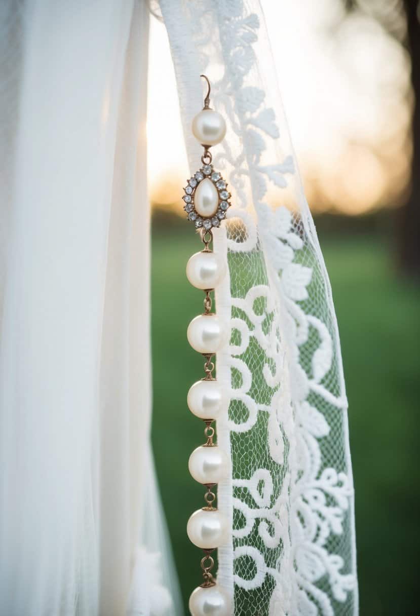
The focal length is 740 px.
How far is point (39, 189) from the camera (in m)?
0.19
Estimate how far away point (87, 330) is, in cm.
18.7
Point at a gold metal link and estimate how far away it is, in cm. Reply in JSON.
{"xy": [207, 569], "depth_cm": 19.2}
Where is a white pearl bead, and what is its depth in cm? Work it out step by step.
Pixel: (207, 529)
Edges: (188, 522), (227, 535)
Span in pixels = √((227 − 188)² + (535 − 522)²) = 41 px
Physical span ≈ 1.1 cm
Depth = focal length × physical span / span in pixels = 740 × 1.1 / 41 = 19.9 cm
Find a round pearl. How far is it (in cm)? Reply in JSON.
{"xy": [205, 399], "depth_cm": 19.0}
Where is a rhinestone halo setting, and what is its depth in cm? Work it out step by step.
Pixel: (220, 192)
Edges: (205, 230), (207, 164)
Span in pixels = √((207 − 205)² + (230 − 164)²) = 66 px
Physical span ≈ 1.7 cm
Depth = focal length × physical span / span in pixels = 740 × 1.7 / 66 = 19.1 cm
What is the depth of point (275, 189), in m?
0.18
